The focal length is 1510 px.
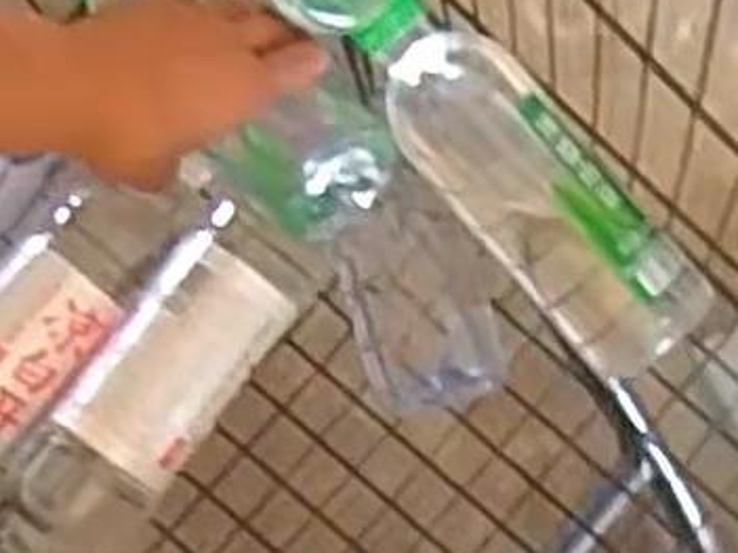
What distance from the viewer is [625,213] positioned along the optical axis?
650mm

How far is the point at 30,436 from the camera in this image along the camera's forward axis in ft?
2.249

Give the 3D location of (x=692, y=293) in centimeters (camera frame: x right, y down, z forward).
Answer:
(14.1, 0.7, 65.6)

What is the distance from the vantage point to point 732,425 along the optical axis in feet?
2.239

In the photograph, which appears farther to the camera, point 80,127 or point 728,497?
point 728,497

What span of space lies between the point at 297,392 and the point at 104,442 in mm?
99

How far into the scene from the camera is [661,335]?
0.661 meters

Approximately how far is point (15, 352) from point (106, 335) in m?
0.040

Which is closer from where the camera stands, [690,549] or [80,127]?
[80,127]

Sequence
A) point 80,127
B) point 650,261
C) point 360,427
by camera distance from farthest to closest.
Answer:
point 360,427
point 650,261
point 80,127

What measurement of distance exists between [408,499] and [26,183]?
0.817ft

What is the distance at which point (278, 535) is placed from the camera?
0.707 metres

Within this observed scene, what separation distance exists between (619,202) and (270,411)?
0.194 m

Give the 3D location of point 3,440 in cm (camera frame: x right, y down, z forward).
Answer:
(-16.4, 7.3, 68.2)

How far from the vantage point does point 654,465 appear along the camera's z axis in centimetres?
68.4

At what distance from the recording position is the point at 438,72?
2.169 ft

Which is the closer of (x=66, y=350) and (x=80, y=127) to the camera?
(x=80, y=127)

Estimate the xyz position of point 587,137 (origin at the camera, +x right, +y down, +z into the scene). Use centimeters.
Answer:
(9.5, -6.0, 65.4)

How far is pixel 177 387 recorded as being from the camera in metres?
0.669

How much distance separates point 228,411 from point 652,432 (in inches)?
7.83

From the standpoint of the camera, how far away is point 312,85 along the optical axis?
2.085 ft

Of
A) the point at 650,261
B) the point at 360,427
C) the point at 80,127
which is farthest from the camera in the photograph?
the point at 360,427

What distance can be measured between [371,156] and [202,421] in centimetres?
14.3
